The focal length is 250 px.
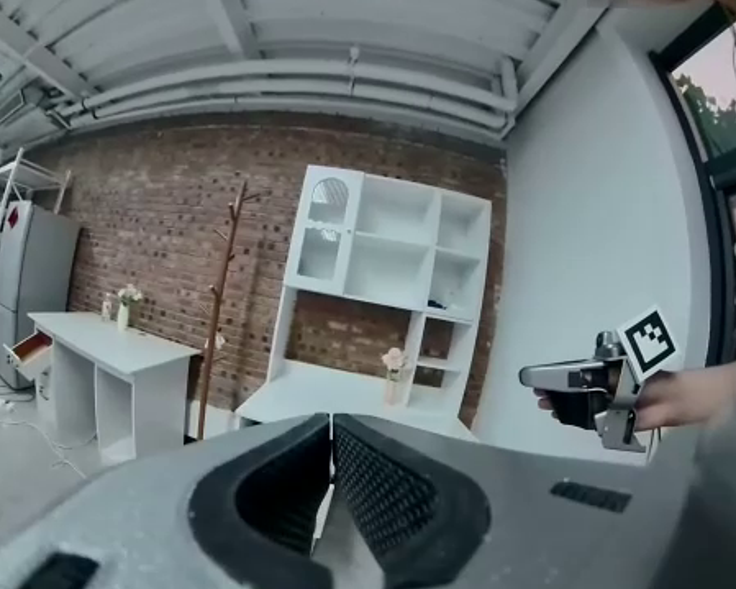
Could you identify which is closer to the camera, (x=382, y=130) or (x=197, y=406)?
(x=197, y=406)

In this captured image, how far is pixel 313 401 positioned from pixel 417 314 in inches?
26.97

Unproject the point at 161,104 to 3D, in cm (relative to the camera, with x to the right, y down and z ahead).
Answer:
(-152.9, -151.2, 122.5)

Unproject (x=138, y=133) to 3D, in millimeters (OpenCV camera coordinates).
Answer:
(-1918, -1433, 1361)

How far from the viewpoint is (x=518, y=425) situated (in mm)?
1183

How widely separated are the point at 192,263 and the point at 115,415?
3.475 feet

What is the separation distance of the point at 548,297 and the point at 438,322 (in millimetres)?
627

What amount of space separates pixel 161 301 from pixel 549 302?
2.39 meters

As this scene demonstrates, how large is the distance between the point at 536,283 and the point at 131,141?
3204 millimetres

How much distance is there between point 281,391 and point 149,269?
4.387ft

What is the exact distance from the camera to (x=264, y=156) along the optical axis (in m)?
1.48

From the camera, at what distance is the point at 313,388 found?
4.048 ft

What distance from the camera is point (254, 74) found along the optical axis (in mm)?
1195

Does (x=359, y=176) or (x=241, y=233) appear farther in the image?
(x=241, y=233)

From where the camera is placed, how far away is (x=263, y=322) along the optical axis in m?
1.44

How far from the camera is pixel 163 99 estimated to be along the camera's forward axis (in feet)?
3.80

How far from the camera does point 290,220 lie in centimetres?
147.8

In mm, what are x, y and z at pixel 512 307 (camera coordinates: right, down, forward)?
(904, 79, 1477)

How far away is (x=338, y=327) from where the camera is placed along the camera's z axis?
1.48 meters

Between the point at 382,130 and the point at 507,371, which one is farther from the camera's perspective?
the point at 382,130

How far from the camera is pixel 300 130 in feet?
4.96
